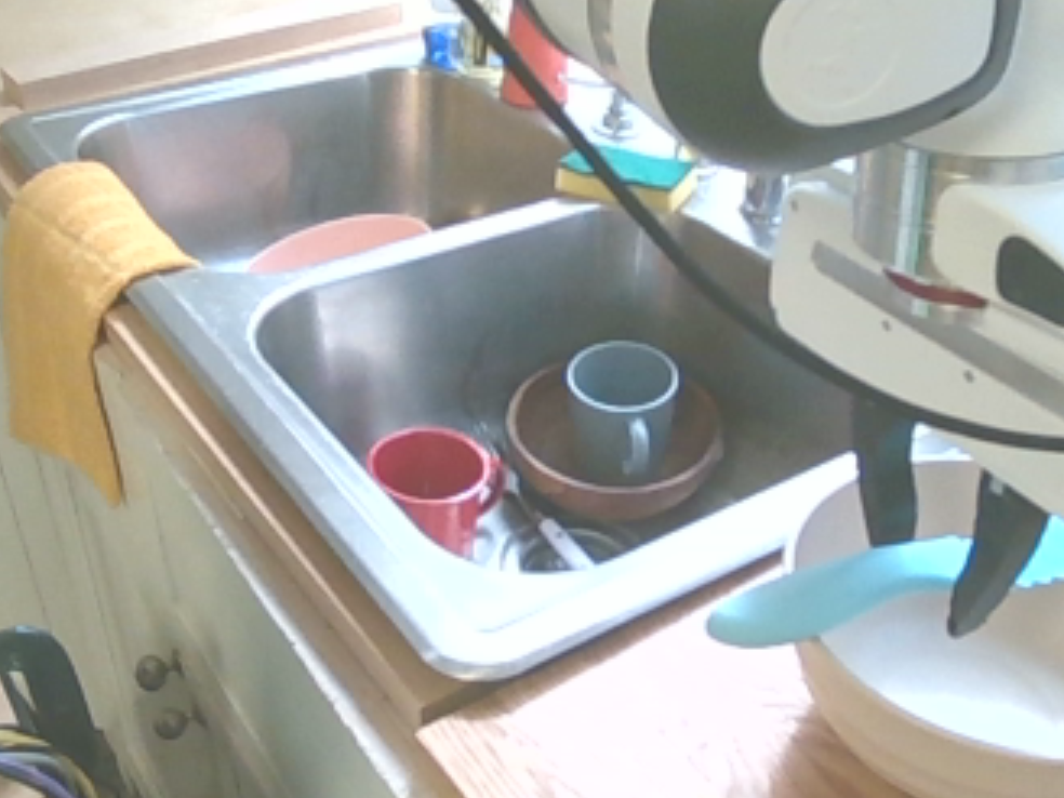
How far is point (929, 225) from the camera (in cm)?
41.8
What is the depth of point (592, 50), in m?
0.401
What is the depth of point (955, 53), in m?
0.353
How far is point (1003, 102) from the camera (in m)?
0.389
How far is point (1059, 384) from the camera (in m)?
0.422
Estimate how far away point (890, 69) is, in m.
0.351
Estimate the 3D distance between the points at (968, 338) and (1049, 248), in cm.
7.2
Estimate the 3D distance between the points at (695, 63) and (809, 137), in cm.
3.9
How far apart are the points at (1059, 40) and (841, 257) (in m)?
0.144
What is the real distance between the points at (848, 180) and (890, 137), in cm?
13.7
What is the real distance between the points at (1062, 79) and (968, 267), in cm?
6.2
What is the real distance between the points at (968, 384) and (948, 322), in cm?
2.3
